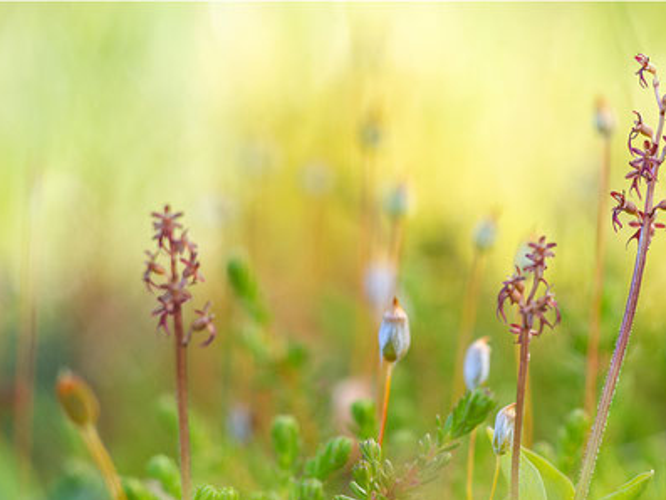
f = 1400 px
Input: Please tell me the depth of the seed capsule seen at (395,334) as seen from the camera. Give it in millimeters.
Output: 177 mm
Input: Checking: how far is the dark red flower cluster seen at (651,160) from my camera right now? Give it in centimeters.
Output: 16.1 cm
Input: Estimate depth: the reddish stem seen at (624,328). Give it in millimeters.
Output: 162 mm
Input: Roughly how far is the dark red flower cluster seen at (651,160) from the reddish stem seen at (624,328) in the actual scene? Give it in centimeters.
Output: 2.0 cm
